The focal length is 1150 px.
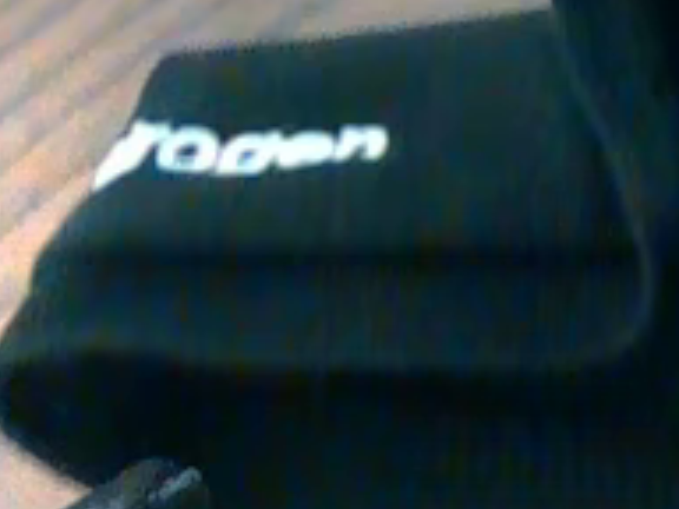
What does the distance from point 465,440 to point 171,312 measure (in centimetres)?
3.5

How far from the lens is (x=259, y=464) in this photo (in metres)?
0.140

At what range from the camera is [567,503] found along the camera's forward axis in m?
0.127

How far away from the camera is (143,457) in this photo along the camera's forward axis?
0.146m

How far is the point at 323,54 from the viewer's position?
0.145 m

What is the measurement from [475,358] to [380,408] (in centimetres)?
1.4

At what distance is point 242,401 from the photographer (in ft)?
0.456

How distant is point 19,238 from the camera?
7.14 inches

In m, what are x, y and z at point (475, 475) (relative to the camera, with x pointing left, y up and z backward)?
(-0.015, -0.024, -0.131)

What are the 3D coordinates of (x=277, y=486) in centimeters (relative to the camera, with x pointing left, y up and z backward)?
(0.6, -2.6, -14.0)

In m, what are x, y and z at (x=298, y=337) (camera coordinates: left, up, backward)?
(0.004, -0.009, -0.133)

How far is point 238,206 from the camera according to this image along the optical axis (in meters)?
0.139

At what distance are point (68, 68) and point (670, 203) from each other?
10.1cm

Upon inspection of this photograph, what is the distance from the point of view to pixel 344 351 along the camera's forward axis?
13.1cm

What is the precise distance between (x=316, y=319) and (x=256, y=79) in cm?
3.3

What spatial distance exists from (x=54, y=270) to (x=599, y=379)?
0.063 meters

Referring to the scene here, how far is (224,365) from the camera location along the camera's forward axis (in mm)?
135
